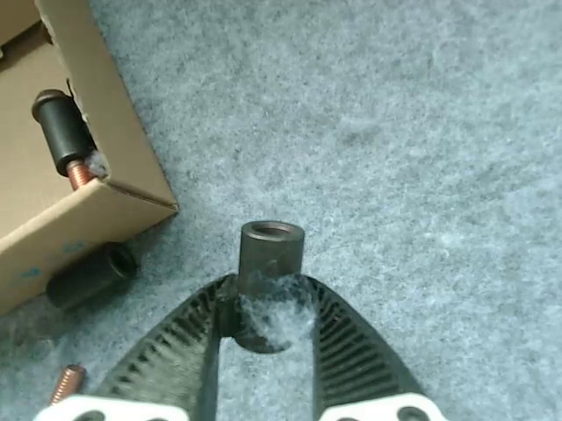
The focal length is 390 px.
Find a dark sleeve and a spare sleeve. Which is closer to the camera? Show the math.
Dark sleeve: at (270, 254), depth ≈ 10.7 cm
Spare sleeve: at (92, 274), depth ≈ 16.9 cm
Depths: 10.7 < 16.9
Answer: dark sleeve
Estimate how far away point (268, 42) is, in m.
0.184
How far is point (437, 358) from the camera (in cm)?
14.6
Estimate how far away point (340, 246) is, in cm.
16.1
